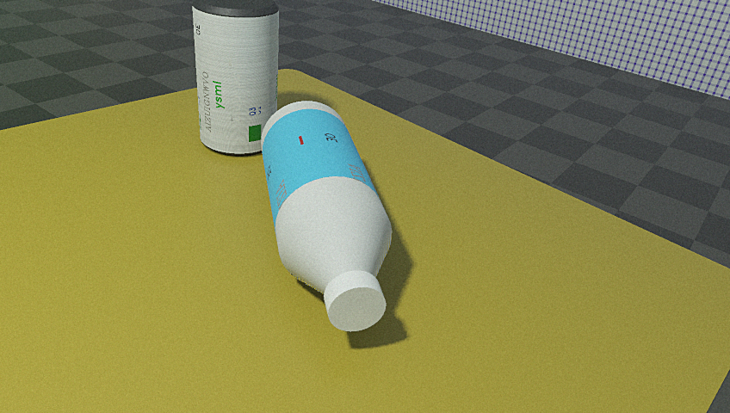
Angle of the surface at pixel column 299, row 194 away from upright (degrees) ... 51
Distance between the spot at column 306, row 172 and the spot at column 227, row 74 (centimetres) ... 14.8
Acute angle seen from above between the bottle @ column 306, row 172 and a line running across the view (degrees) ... 77
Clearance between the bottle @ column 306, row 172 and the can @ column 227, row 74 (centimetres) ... 3.9
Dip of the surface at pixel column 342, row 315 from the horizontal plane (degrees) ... 90
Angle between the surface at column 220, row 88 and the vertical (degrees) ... 0
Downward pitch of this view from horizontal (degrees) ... 32
